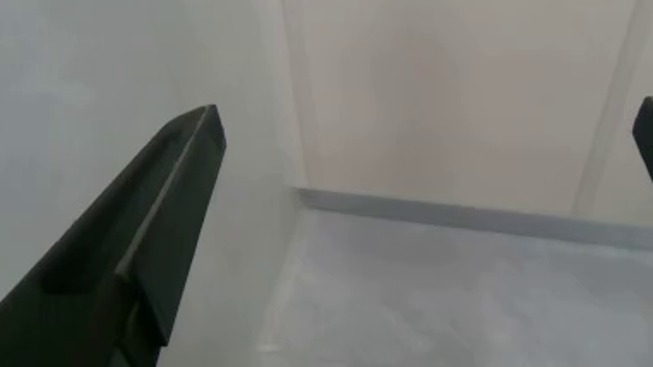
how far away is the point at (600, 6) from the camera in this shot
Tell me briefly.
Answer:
Seen from the camera, the point at (600, 6) lies at a depth of 54.1cm.
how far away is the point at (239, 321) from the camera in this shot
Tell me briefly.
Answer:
Seen from the camera, the point at (239, 321) lies at a depth of 71.7cm.
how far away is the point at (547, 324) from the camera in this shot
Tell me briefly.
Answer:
Seen from the camera, the point at (547, 324) lies at a depth of 78.4cm.
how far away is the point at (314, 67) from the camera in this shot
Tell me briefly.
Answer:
Seen from the camera, the point at (314, 67) lies at a depth of 68.5cm.
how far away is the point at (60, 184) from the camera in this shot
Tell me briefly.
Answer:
Seen from the camera, the point at (60, 184) lies at a depth of 38.6cm.
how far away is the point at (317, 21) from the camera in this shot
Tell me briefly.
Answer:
Seen from the camera, the point at (317, 21) lies at a depth of 63.9cm.
